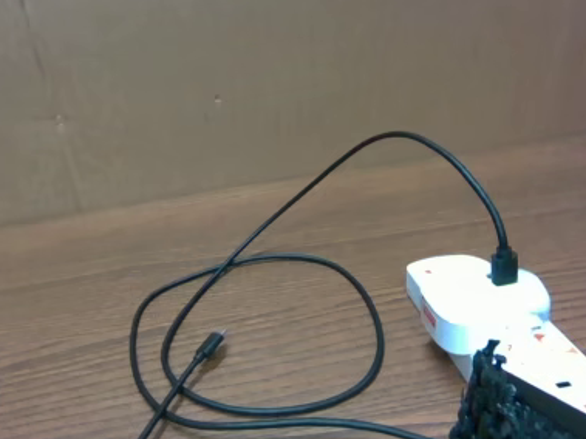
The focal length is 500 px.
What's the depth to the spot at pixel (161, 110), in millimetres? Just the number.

574

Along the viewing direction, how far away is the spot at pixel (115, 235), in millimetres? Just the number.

545

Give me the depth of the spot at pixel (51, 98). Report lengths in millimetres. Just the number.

547

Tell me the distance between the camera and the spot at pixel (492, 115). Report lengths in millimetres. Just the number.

642

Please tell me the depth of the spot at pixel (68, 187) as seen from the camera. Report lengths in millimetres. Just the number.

595

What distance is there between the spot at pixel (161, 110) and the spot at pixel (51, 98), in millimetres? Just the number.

129

